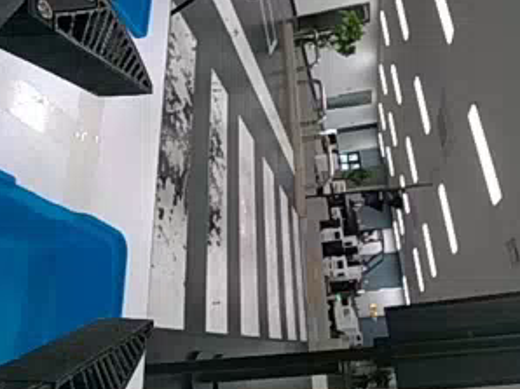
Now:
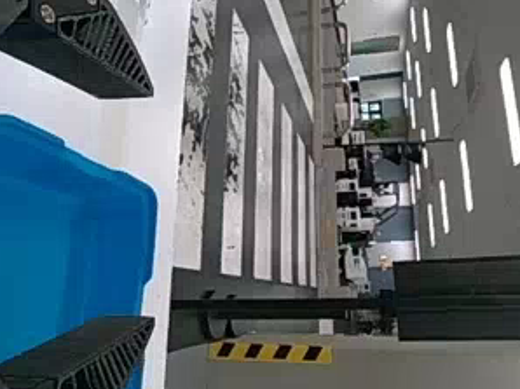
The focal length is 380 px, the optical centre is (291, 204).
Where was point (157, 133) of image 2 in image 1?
[131, 178]
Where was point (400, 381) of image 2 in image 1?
out of view
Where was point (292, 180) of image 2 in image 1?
[276, 231]
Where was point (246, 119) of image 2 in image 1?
[228, 172]
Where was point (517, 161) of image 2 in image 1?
[495, 201]
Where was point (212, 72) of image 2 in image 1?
[192, 127]
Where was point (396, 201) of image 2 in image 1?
[382, 248]
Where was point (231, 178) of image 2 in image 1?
[214, 231]
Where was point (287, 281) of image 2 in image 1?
[276, 337]
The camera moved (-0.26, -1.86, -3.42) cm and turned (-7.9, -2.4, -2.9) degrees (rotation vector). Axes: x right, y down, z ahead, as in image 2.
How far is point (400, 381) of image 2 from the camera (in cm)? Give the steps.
Match in image 1: out of view, so can't triangulate
Estimated depth: about 218.2 cm
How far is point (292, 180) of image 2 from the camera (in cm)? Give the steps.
Match in image 1: (276, 231)
Lens distortion: small
Without the rotation = (276, 231) rotated by (7.9, 2.4, 2.9) degrees = (292, 178)
Parallax in y = 178 - 180 = -2 px, too small to triangulate
Estimated depth: about 516.6 cm
